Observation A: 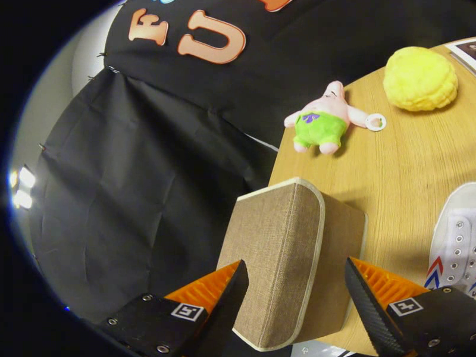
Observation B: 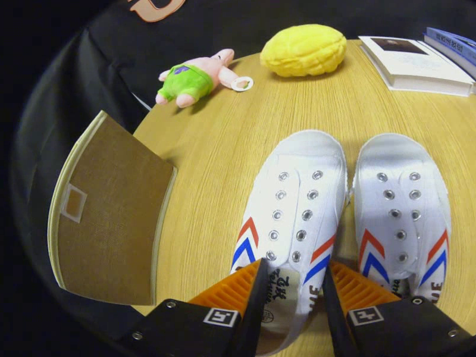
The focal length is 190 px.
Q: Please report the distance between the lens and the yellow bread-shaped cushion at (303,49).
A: Around 25.7 cm.
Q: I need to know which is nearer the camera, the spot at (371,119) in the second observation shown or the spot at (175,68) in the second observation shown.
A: The spot at (371,119) in the second observation shown, I think.
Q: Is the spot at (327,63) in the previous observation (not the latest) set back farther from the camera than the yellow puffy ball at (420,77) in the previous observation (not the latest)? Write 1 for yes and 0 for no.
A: 1
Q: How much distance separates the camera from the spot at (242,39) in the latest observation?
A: Its depth is about 58.2 cm.
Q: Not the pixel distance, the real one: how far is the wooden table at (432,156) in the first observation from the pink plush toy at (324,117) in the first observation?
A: Around 28.5 cm.
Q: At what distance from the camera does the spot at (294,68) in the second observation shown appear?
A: 29.8 cm from the camera.
